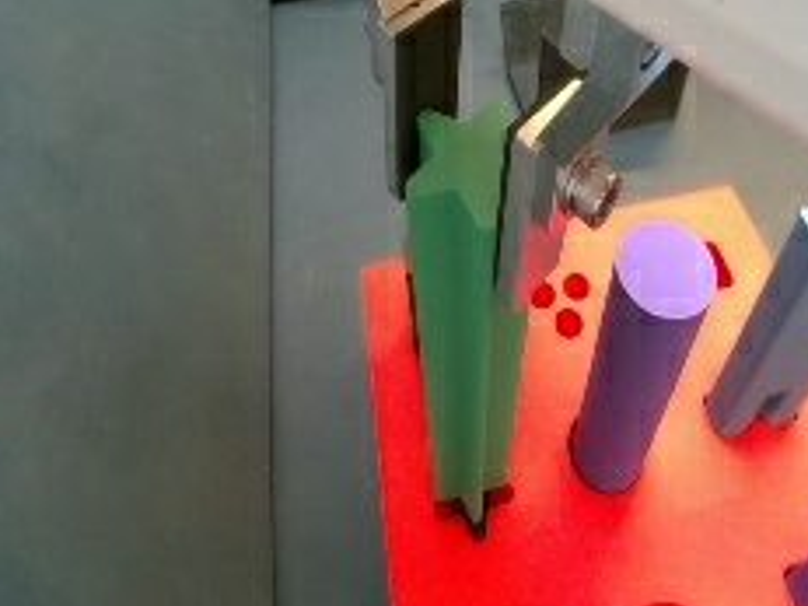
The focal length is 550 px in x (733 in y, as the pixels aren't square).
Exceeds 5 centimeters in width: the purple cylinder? no
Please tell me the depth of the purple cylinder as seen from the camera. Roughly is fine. The camera is 19 centimeters from the purple cylinder.
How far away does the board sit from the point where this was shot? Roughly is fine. It's about 23 centimeters away.
